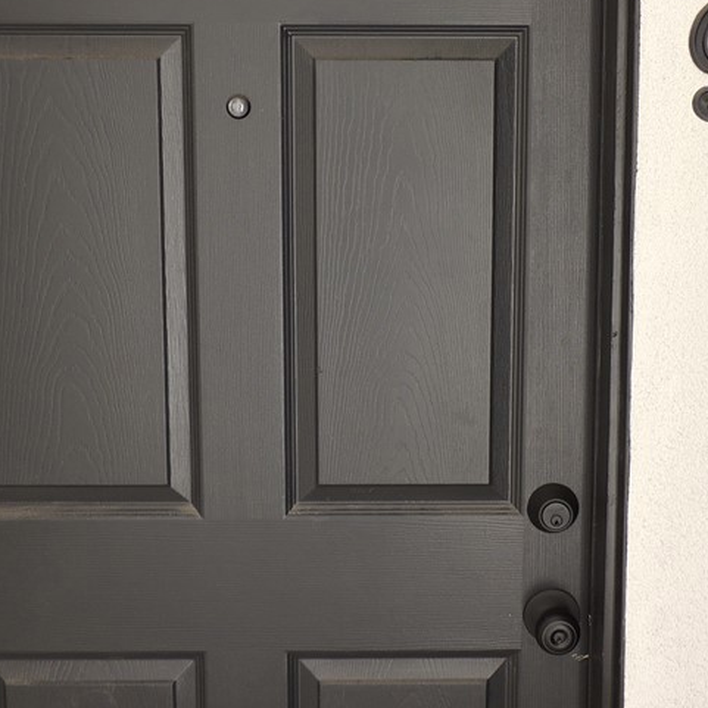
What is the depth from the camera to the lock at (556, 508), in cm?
128.6
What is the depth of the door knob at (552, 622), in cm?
128.4
